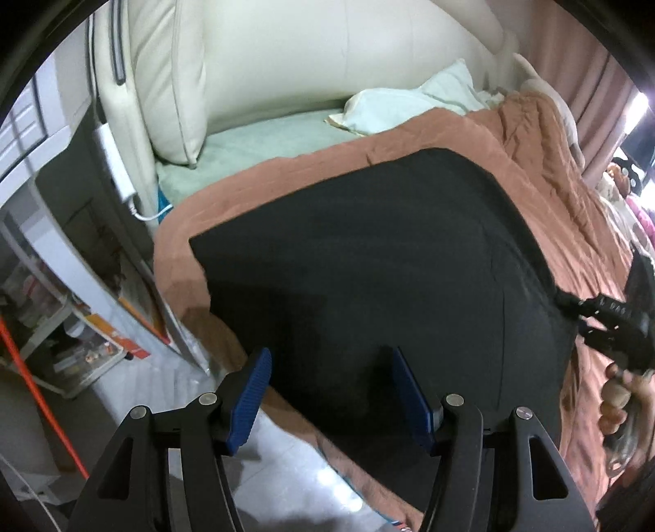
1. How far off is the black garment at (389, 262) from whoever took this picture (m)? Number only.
0.157
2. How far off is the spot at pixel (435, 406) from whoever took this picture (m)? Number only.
0.068
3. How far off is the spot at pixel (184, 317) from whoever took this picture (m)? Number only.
0.192
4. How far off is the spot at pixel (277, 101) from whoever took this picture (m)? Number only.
0.336
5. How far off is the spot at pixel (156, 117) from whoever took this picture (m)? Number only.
0.188
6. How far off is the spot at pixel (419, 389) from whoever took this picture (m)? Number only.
0.078
